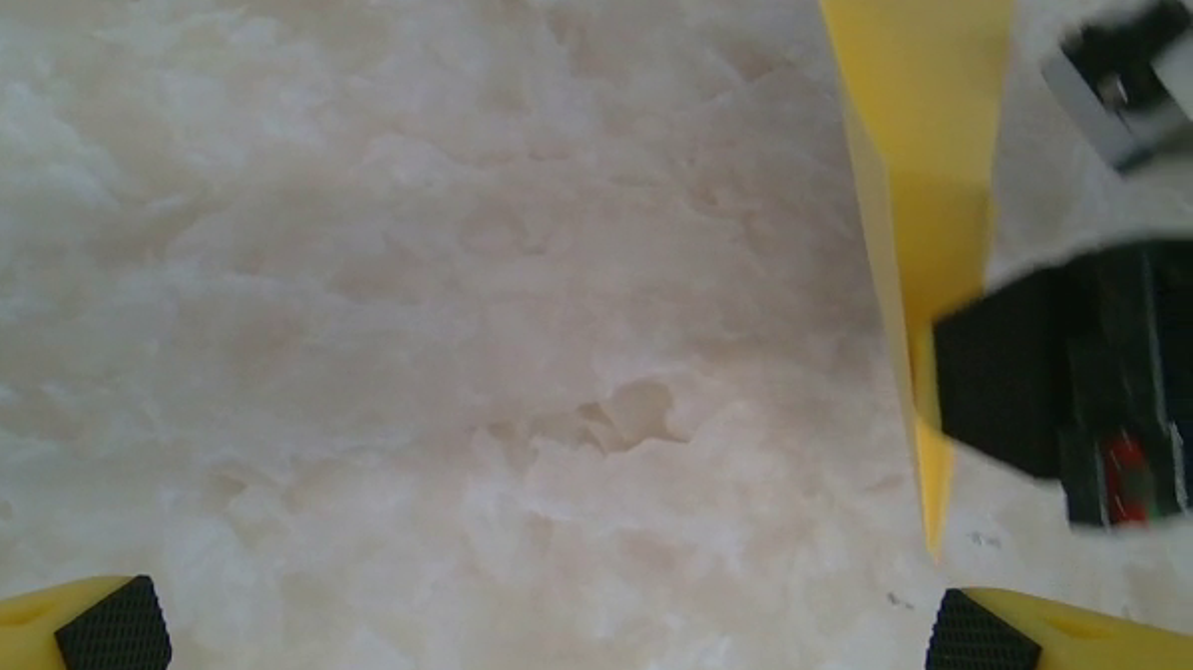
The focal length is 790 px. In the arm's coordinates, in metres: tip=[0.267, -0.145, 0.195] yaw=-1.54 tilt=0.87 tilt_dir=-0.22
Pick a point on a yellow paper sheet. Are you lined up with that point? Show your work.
Yellow paper sheet: at (924, 258)
Spot straight below the gripper: (387, 637)
Gap right in the image ≈ 0.150 m
Gap up in the image ≈ 0.114 m
Image right, in the arm's axes = (cos(yaw), sin(yaw)) = (cos(-1.54), sin(-1.54)) = (0.031, -1.000)
Image up, in the arm's axes = (-sin(yaw), cos(yaw)) = (1.000, 0.031)
Move = gap right · image right + gap up · image up = 0.150 · (0.031, -1.000) + 0.114 · (1.000, 0.031) = (0.119, -0.146) m
Target = tip + move = (0.267, -0.145) + (0.119, -0.146) = (0.386, -0.291) m
Distance to move = √(0.119² + (-0.146)²) = 0.188 m
Lined up (within 0.02 m)? 0.188 ≥ 0.02, so no
